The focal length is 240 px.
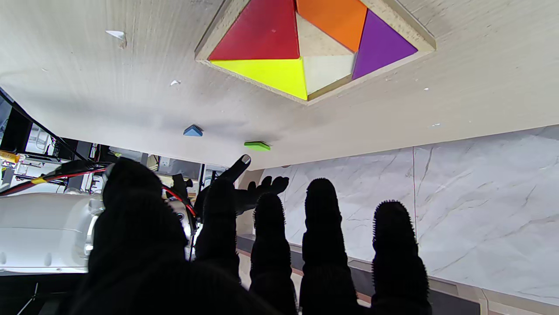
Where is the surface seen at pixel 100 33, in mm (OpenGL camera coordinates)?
(-174, 131, -237)

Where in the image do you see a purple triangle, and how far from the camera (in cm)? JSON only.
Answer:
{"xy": [379, 45], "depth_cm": 20.0}

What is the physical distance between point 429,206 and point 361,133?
235mm

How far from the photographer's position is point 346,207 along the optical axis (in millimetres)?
684

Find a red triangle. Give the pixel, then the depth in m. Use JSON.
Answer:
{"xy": [261, 31], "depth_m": 0.196}

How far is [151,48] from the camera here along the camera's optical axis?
0.836 feet

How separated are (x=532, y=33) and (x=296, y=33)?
189 millimetres

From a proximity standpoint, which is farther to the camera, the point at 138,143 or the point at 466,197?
the point at 138,143

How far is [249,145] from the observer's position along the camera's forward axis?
1.953 ft

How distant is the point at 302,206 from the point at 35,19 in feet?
2.432

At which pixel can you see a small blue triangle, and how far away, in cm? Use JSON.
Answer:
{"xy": [192, 131], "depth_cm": 52.3}

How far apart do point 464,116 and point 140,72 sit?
450mm

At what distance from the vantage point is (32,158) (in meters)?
1.539

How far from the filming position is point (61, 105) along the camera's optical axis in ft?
1.477

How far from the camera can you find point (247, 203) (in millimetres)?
440

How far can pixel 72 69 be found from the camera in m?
0.312

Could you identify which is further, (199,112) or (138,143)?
(138,143)

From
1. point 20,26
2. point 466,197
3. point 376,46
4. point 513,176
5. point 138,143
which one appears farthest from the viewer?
point 138,143

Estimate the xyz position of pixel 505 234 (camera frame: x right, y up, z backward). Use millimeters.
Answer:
(407, -124, -410)

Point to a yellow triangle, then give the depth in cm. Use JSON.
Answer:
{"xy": [273, 74], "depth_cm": 25.9}

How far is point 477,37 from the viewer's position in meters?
0.197
